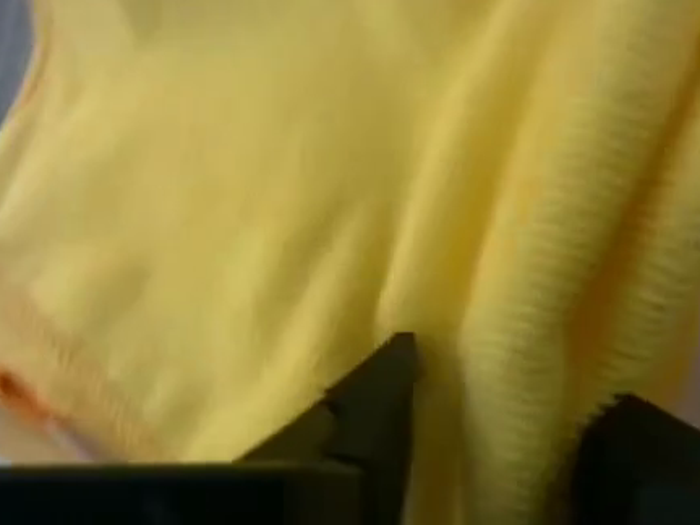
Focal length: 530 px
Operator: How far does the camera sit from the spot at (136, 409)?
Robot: ~5.8 inches
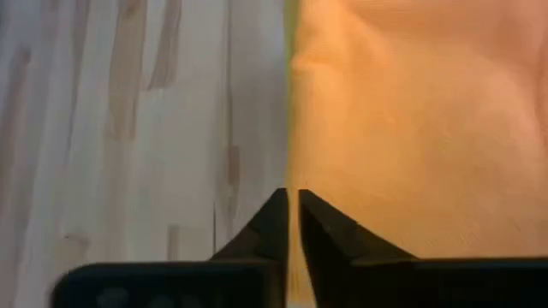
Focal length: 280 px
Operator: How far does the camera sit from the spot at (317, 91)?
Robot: ~6.0 inches
